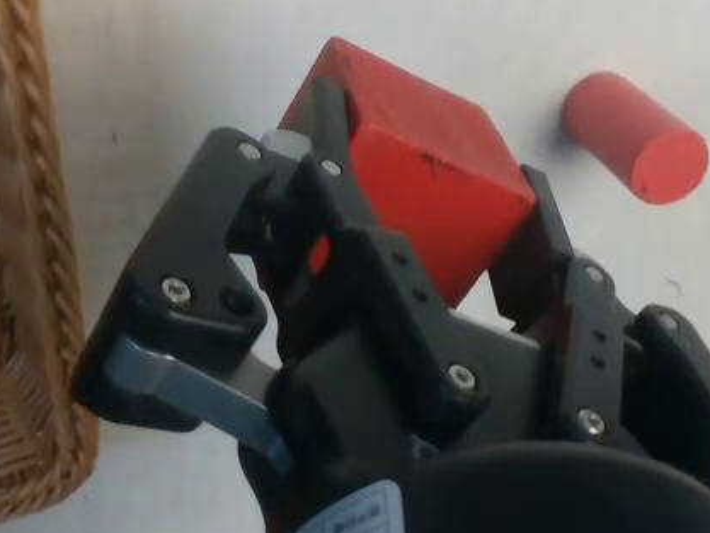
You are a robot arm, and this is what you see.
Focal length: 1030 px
cylinder (x, y): (634, 138)
d(the surface at (588, 246), the surface at (668, 157)): 9.1 centimeters
the surface at (118, 123) range from camera: 38.2 centimeters
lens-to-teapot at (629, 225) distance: No teapot in view
